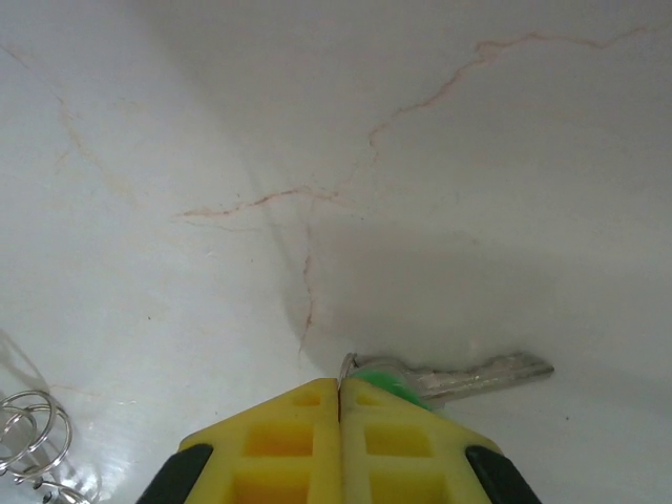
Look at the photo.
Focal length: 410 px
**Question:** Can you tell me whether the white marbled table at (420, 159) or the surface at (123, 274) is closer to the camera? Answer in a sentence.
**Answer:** Looking at the white marbled table at (420, 159) and the surface at (123, 274), what sits nearer the lens is the white marbled table at (420, 159).

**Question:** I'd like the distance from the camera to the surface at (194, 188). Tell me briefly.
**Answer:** The surface at (194, 188) is at a depth of 10.8 cm.

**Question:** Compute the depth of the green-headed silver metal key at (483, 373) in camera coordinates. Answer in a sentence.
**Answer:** The camera sees the green-headed silver metal key at (483, 373) at a depth of 10.4 cm.

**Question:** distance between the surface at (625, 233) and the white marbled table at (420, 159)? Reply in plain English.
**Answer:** Straight-line distance, the surface at (625, 233) to the white marbled table at (420, 159): 4.6 cm.

